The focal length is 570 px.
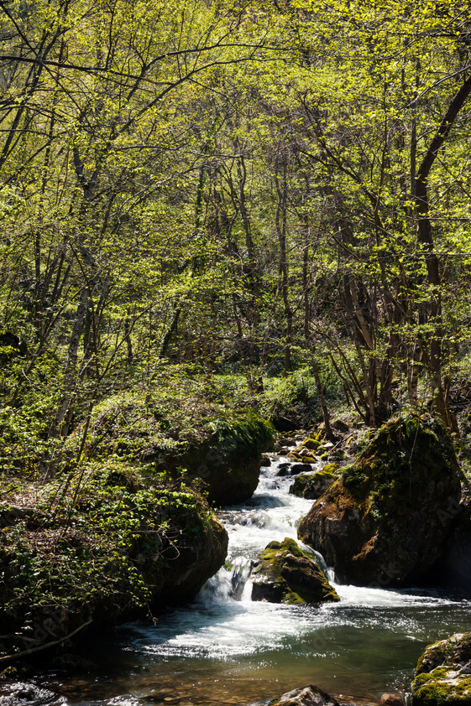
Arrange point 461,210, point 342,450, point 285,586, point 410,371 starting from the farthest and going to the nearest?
point 342,450 > point 410,371 > point 285,586 > point 461,210

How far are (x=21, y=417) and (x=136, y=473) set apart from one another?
2.03m

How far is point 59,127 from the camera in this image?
13.0 metres

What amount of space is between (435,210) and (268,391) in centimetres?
1190

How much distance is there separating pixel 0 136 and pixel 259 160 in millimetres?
7741

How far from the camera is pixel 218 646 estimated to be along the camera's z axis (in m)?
7.52

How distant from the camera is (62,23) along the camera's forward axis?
8978mm

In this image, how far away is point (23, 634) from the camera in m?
6.26

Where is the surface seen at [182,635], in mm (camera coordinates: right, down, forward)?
(-739, 3954, 7893)

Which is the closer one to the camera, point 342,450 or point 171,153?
point 171,153

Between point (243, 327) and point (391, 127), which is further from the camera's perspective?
point (243, 327)

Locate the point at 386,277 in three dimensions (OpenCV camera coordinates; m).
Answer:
(3.33, -1.67, 12.49)

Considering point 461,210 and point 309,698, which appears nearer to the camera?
point 309,698

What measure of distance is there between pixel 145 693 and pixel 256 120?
1249 cm

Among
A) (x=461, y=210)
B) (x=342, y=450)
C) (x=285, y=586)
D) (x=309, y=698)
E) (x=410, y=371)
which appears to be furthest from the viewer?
(x=342, y=450)

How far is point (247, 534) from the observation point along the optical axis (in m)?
11.8

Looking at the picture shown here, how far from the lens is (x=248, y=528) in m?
12.1

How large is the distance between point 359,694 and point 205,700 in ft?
5.49

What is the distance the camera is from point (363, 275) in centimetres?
1448

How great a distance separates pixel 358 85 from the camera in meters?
10.9

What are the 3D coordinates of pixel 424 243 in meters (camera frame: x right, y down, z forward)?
(3.41, -1.97, 10.24)

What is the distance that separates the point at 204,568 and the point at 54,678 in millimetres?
3216

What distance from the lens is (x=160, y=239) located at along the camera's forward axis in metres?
12.7
